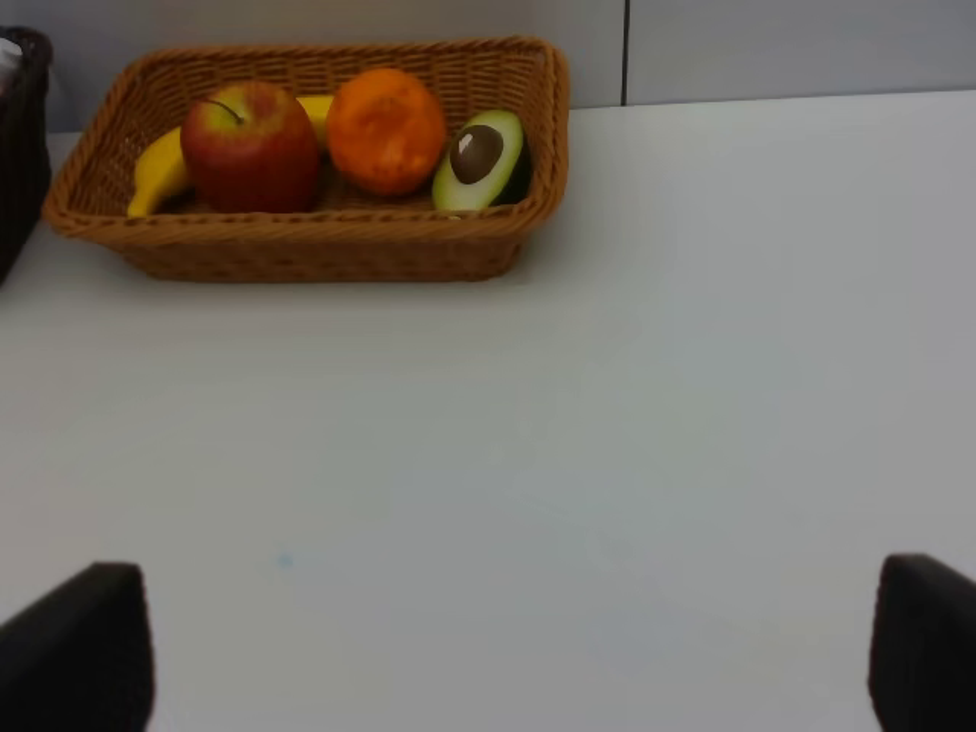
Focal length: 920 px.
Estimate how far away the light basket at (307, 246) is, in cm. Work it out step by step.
Actual size ≈ 29.3 cm
Edge pixels: (65, 162), (567, 158)
Size in pixels = √((567 - 65)² + (162 - 158)²) = 502 px
Distance from the camera = focal length · actual size / size in pixels = 920 · 29.3 / 502 = 53.7 cm
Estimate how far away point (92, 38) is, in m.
0.633
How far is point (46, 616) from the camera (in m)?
0.100
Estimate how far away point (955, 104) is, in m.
0.630
